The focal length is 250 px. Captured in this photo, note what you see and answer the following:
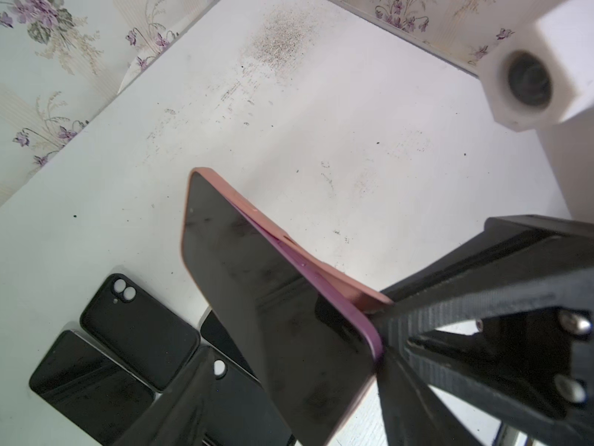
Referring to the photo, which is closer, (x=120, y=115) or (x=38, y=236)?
(x=38, y=236)

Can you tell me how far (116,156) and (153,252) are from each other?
0.167 meters

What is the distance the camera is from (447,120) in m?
0.405

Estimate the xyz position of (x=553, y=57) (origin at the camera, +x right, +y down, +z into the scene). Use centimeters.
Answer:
(7.6, -4.6, 7.3)

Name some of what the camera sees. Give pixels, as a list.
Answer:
- phone (254, 289)

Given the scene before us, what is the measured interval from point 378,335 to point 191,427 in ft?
0.227

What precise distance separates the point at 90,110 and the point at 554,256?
1.977 feet

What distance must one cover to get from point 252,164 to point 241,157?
22 millimetres

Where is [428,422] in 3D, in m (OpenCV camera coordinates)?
(0.032, 0.046, 0.062)

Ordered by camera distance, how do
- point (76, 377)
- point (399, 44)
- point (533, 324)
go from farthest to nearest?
point (399, 44) > point (76, 377) > point (533, 324)

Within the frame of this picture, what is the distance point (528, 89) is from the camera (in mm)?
89

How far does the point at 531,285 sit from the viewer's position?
0.259ft

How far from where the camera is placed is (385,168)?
384 millimetres

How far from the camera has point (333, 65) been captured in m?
0.439

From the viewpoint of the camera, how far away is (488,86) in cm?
9.8

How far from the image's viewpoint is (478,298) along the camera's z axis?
8.6 cm

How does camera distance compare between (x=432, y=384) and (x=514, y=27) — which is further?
(x=514, y=27)

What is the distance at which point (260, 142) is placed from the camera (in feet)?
1.312
